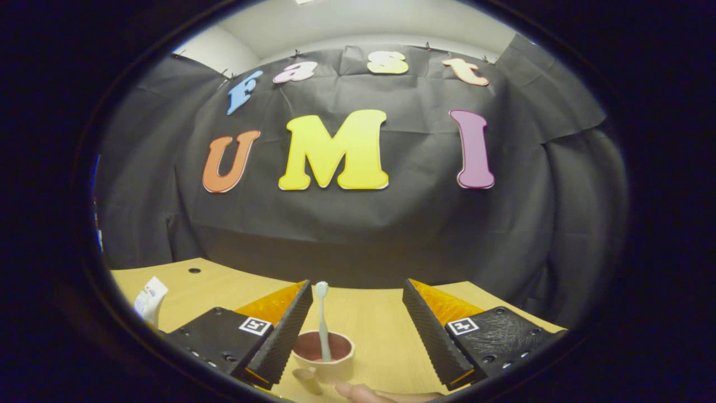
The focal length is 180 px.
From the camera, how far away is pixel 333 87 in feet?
1.987

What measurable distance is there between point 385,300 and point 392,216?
0.919 ft

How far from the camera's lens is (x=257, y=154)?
1.896 feet

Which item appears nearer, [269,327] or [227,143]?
[269,327]

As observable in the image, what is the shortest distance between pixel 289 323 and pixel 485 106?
867 millimetres

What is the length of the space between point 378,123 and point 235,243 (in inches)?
27.48

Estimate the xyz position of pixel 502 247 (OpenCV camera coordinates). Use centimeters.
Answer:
(49.9, 16.3, 47.9)

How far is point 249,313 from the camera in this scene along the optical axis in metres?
0.077

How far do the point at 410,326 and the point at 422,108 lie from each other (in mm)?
755

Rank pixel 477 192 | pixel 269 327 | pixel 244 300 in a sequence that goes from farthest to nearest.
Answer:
pixel 477 192 → pixel 244 300 → pixel 269 327

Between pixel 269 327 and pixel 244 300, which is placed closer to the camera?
pixel 269 327

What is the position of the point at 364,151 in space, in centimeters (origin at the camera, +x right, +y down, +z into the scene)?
(1.0, -19.8, 54.6)

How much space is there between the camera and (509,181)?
0.474m

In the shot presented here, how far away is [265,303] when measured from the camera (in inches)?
3.77

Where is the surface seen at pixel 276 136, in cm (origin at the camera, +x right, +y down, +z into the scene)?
(-32.5, -30.4, 58.6)

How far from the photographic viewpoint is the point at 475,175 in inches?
18.87

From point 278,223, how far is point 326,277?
25.5 cm

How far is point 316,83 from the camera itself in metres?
0.612

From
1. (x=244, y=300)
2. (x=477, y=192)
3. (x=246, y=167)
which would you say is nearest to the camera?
(x=244, y=300)

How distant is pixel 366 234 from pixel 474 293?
0.413 meters

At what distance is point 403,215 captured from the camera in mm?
519

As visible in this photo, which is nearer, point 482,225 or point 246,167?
point 482,225

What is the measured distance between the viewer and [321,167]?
559 millimetres
